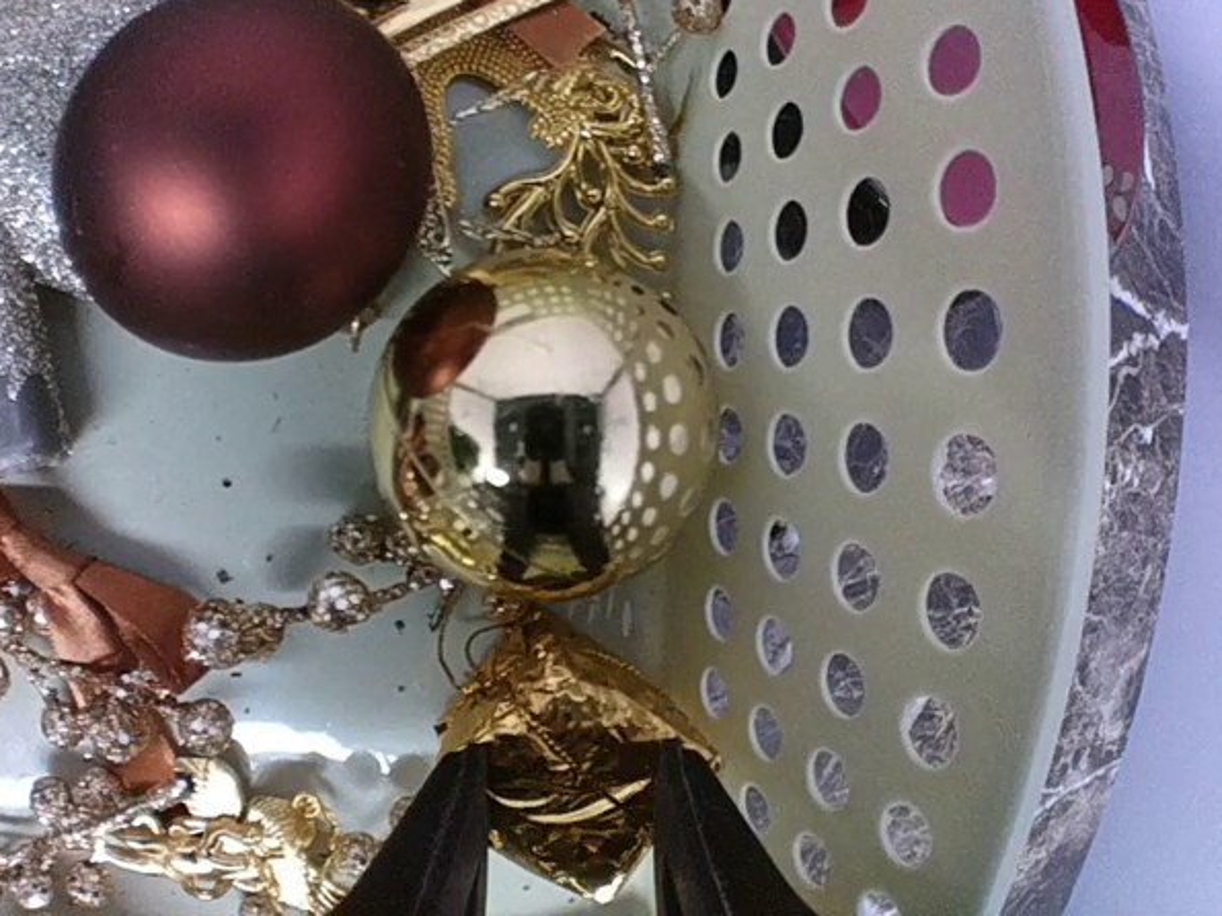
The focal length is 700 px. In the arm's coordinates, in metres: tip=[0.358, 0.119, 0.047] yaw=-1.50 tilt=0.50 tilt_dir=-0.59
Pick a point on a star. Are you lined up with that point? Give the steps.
Star: pixel (23, 13)
Going straight down, the gripper lands at: (571, 781)
Gap right in the picture ≈ -0.085 m
Gap up in the picture ≈ 0.118 m
Picture right, in the arm's axes = (cos(yaw), sin(yaw)) = (cos(-1.50), sin(-1.50)) = (0.071, -0.997)
Picture up, in the arm's axes = (-sin(yaw), cos(yaw)) = (0.997, 0.071)
Move = gap right · picture right + gap up · picture up = -0.085 · (0.071, -0.997) + 0.118 · (0.997, 0.071) = (0.112, 0.093) m
Target = tip + move = (0.358, 0.119) + (0.112, 0.093) = (0.470, 0.212) m
Length of the move = √(0.112² + 0.093²) = 0.146 m
Lined up (within 0.02 m)? 0.146 ≥ 0.02, so no
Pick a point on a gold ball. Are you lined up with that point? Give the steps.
Gold ball: pixel (543, 407)
Going straight down, the gripper lands at: (571, 781)
Gap right in the picture ≈ -0.004 m
Gap up in the picture ≈ 0.054 m
Picture right, in the arm's axes = (cos(yaw), sin(yaw)) = (cos(-1.50), sin(-1.50)) = (0.071, -0.997)
Picture up, in the arm's axes = (-sin(yaw), cos(yaw)) = (0.997, 0.071)
Move = gap right · picture right + gap up · picture up = -0.004 · (0.071, -0.997) + 0.054 · (0.997, 0.071) = (0.054, 0.008) m
Target = tip + move = (0.358, 0.119) + (0.054, 0.008) = (0.412, 0.127) m
Length of the move = √(0.054² + 0.008²) = 0.055 m
Lined up (within 0.02 m)? 0.055 ≥ 0.02, so no
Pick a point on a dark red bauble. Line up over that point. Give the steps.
Dark red bauble: pixel (243, 171)
Going straight down, the gripper lands at: (571, 781)
Gap right in the picture ≈ -0.039 m
Gap up in the picture ≈ 0.080 m
Picture right, in the arm's axes = (cos(yaw), sin(yaw)) = (cos(-1.50), sin(-1.50)) = (0.071, -0.997)
Picture up, in the arm's axes = (-sin(yaw), cos(yaw)) = (0.997, 0.071)
Move = gap right · picture right + gap up · picture up = -0.039 · (0.071, -0.997) + 0.080 · (0.997, 0.071) = (0.077, 0.045) m
Target = tip + move = (0.358, 0.119) + (0.077, 0.045) = (0.435, 0.164) m
Length of the move = √(0.077² + 0.045²) = 0.089 m
Lined up before moving (within 0.02 m)? 0.089 ≥ 0.02, so no
